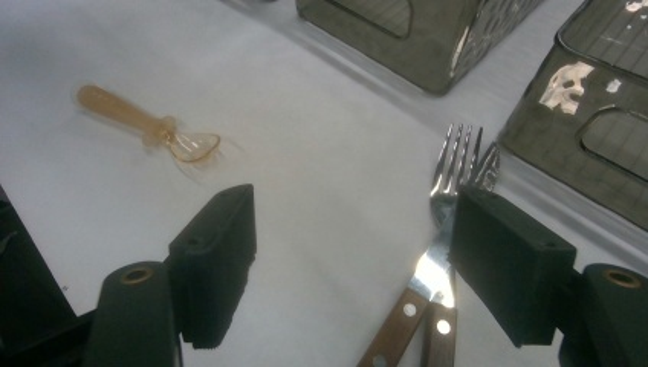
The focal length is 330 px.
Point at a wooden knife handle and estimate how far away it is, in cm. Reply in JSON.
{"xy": [390, 341], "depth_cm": 15.2}
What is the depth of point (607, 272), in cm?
6.3
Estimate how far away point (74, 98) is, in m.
0.254
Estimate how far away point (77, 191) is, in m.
0.213
